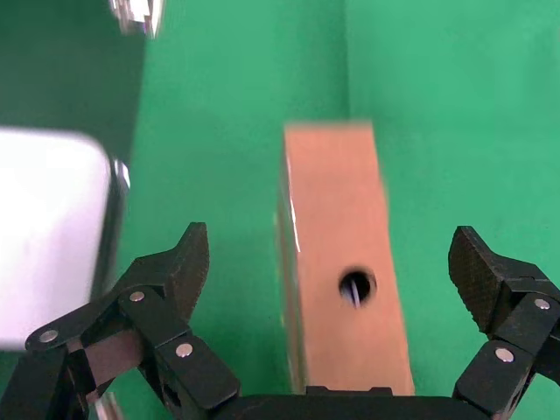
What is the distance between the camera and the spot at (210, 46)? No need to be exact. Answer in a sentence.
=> The range from the camera to the spot at (210, 46) is 55 centimeters.
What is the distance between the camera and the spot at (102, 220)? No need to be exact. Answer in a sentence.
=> The range from the camera to the spot at (102, 220) is 50 centimeters.
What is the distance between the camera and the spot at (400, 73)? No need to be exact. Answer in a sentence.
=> The range from the camera to the spot at (400, 73) is 52 centimeters.
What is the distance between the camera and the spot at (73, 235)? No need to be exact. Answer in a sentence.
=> The range from the camera to the spot at (73, 235) is 50 centimeters.
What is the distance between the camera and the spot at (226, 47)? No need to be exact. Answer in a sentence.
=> The range from the camera to the spot at (226, 47) is 55 centimeters.
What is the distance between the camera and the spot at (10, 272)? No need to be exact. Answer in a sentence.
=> The range from the camera to the spot at (10, 272) is 50 centimeters.
